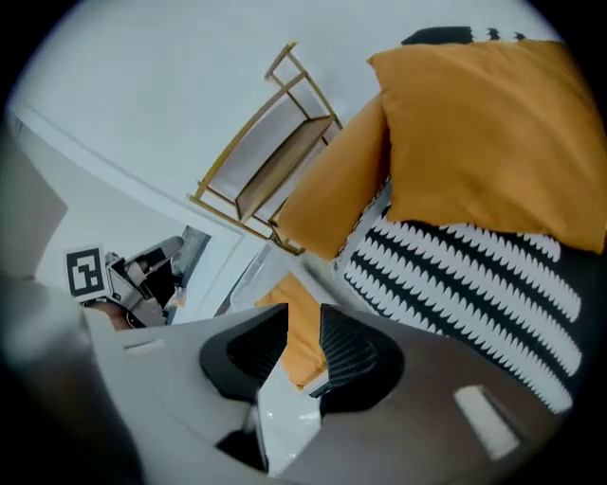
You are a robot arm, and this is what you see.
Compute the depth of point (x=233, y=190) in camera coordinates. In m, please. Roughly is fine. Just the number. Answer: 0.78
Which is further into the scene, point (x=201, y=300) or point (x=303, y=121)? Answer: point (x=201, y=300)
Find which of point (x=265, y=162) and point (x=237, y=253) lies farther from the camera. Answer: point (x=237, y=253)
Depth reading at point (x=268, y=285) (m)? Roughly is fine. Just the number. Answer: 0.70
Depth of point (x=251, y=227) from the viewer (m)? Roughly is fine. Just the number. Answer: 0.97
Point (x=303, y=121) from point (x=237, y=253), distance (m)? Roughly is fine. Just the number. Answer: 0.99
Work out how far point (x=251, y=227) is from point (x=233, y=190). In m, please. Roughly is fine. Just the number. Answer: 0.28
